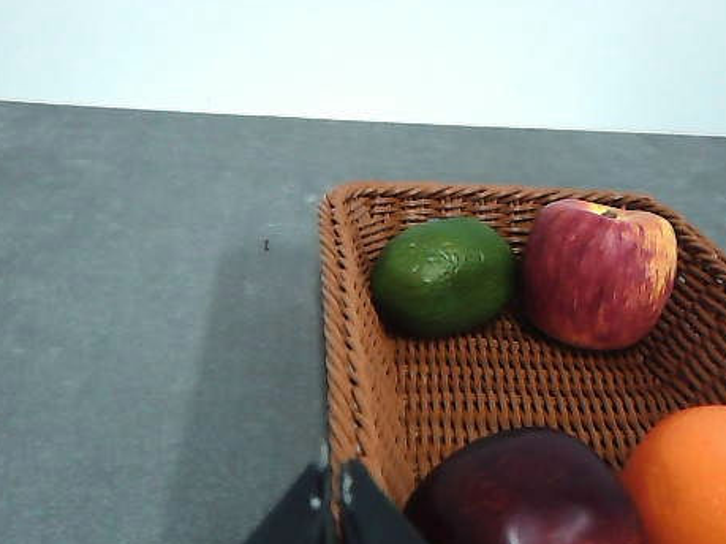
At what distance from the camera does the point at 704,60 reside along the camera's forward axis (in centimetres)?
72.3

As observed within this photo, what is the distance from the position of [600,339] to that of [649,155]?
412 millimetres

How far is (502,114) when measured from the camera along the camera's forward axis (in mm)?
736

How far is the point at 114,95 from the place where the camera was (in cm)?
70.0

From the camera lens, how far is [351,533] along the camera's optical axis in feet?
0.322

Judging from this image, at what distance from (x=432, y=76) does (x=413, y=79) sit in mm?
19

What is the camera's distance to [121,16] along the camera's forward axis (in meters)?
0.666

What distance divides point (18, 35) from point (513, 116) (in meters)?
0.477

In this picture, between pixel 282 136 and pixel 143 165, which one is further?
pixel 282 136

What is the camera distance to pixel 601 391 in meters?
0.340

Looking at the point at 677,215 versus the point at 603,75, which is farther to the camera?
the point at 603,75

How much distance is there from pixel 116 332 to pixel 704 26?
2.033 feet

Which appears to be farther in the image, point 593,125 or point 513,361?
point 593,125

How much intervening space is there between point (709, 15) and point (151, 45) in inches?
20.57

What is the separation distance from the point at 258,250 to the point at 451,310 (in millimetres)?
168

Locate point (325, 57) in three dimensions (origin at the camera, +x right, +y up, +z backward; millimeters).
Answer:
(-36, 204, -697)

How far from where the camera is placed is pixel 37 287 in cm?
40.4

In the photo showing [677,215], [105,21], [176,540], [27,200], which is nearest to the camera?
[176,540]

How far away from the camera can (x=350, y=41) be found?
0.691 metres

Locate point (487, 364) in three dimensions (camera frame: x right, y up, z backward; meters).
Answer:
(0.061, -0.045, -0.352)

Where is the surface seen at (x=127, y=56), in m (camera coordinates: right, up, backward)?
(-0.221, 0.202, -0.683)

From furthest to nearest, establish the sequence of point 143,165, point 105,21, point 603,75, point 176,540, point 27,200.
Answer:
point 603,75 > point 105,21 > point 143,165 > point 27,200 > point 176,540

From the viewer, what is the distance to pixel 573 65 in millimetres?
716
